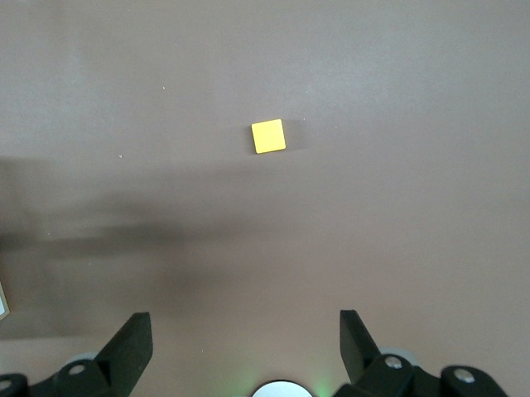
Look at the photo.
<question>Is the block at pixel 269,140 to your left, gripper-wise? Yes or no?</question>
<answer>no</answer>
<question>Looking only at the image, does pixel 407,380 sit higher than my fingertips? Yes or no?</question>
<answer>no</answer>
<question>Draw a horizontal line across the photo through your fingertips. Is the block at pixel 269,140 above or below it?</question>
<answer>above</answer>
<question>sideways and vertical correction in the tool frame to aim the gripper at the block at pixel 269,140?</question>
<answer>1.9 cm to the right, then 11.5 cm up</answer>
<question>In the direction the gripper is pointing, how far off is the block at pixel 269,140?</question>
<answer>38.7 cm</answer>
